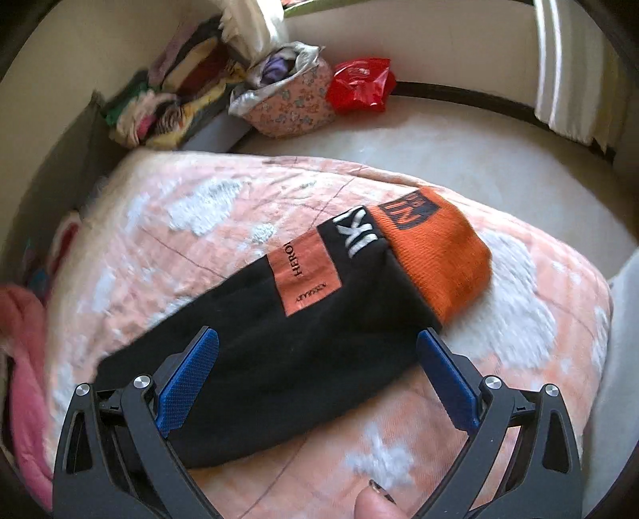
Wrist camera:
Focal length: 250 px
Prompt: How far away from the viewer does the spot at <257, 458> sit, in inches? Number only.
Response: 4.4

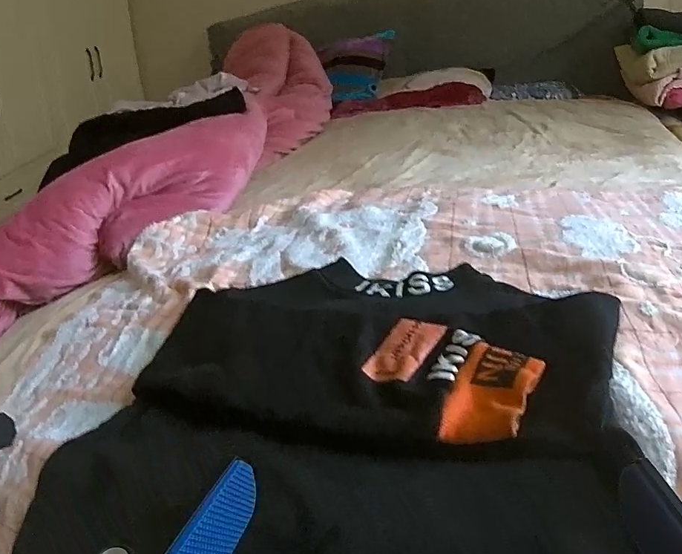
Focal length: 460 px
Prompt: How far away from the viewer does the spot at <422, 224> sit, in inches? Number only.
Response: 23.0

